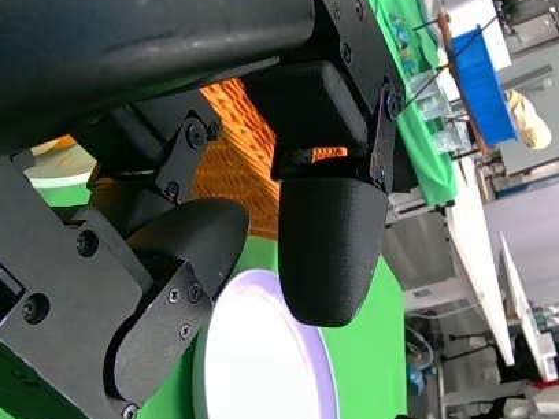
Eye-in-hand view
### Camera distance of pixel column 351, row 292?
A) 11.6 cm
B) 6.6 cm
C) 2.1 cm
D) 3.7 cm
A

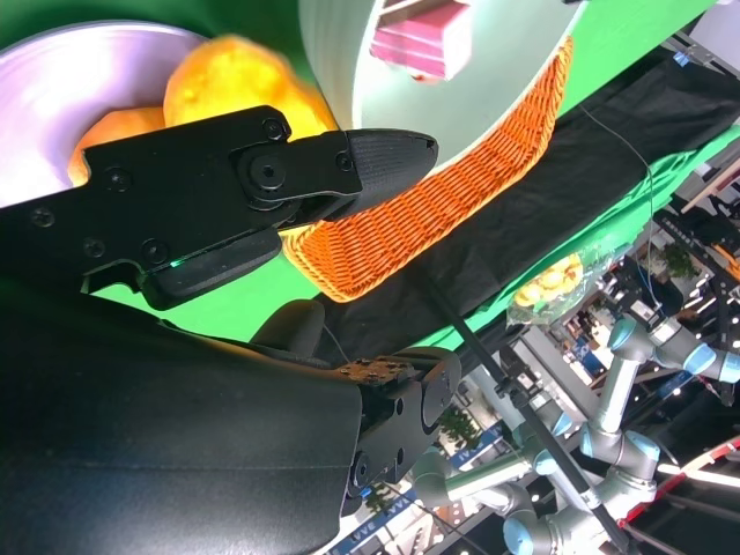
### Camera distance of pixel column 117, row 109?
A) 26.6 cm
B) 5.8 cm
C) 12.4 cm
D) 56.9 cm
A

